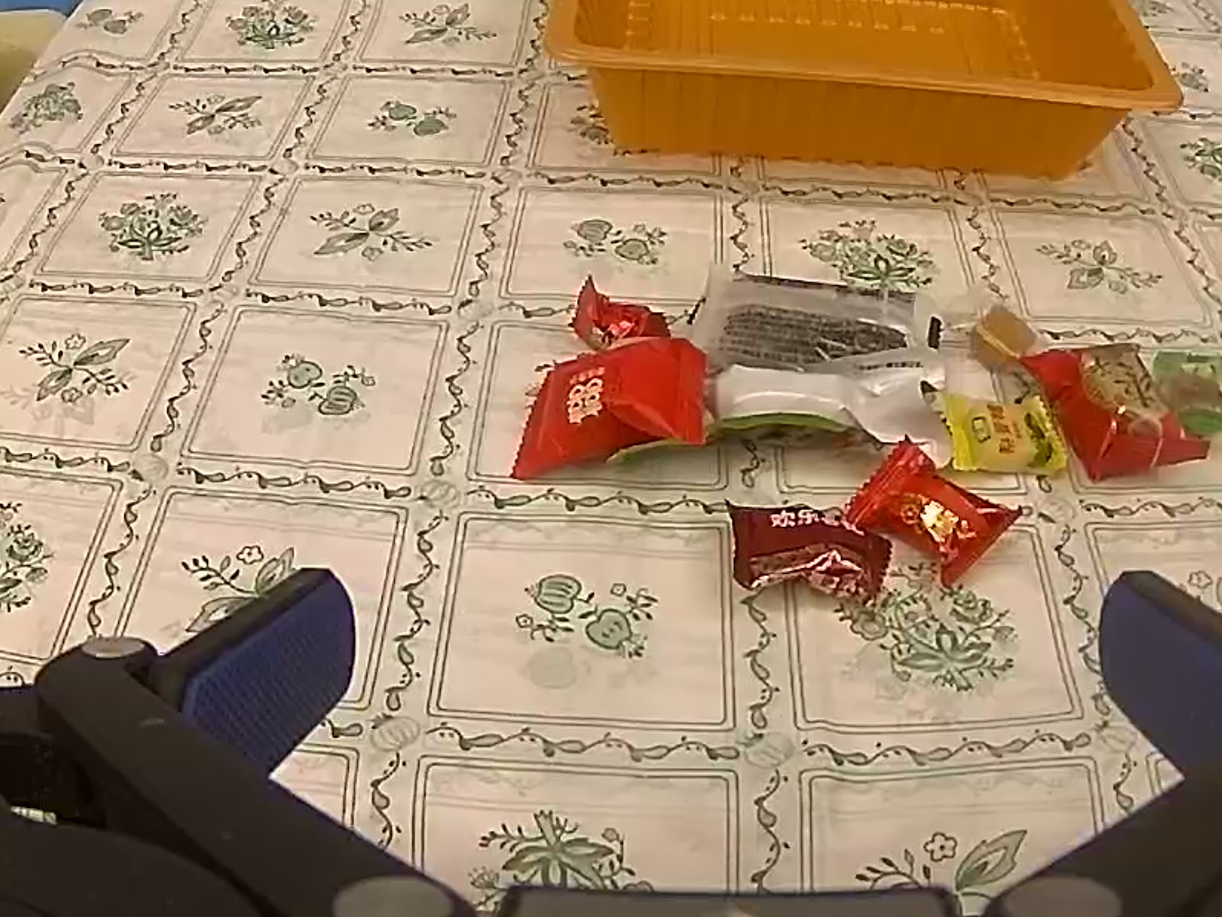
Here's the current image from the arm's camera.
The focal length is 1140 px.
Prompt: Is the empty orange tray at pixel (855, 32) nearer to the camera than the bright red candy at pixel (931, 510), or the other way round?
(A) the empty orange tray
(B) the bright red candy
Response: B

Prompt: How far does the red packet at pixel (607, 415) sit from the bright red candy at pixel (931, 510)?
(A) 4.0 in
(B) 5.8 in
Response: A

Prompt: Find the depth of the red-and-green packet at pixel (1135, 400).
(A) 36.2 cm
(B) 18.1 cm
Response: A

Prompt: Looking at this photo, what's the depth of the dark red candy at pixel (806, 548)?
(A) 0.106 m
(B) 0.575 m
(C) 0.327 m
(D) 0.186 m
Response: C

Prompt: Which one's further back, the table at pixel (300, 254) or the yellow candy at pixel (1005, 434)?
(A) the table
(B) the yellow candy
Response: A

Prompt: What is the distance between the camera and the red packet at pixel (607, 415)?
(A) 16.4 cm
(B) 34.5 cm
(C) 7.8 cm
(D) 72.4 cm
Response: B

